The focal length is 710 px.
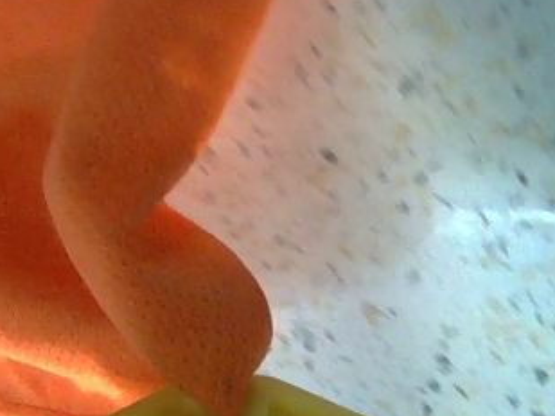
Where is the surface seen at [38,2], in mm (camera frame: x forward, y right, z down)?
(135, -48, -41)

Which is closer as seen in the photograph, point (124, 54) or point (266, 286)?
point (124, 54)

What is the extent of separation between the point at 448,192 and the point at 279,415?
63 millimetres

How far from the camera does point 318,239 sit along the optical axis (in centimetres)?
14.4

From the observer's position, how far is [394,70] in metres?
0.125

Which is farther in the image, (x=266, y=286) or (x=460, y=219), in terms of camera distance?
(x=266, y=286)

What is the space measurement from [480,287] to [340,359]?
1.39 inches

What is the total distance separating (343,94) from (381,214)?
0.025 meters

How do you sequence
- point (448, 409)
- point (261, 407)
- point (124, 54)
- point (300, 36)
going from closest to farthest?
1. point (261, 407)
2. point (124, 54)
3. point (300, 36)
4. point (448, 409)

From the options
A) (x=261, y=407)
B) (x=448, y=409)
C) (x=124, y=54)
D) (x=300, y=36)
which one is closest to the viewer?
(x=261, y=407)

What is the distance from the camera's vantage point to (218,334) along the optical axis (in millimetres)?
90

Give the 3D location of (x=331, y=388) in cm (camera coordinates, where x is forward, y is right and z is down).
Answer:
(15.9, 1.2, 3.9)

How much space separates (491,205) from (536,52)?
28 millimetres

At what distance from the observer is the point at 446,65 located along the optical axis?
121 millimetres

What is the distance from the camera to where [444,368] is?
0.147 m

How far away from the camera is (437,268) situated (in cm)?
13.8

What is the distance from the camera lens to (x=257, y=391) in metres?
0.087

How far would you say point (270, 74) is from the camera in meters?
0.133

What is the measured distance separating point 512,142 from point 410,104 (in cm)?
1.8

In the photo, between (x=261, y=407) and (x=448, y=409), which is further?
(x=448, y=409)

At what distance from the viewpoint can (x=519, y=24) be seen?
0.377 feet

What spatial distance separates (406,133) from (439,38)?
0.018 metres

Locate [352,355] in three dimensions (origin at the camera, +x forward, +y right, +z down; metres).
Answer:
(0.153, 0.016, 0.031)
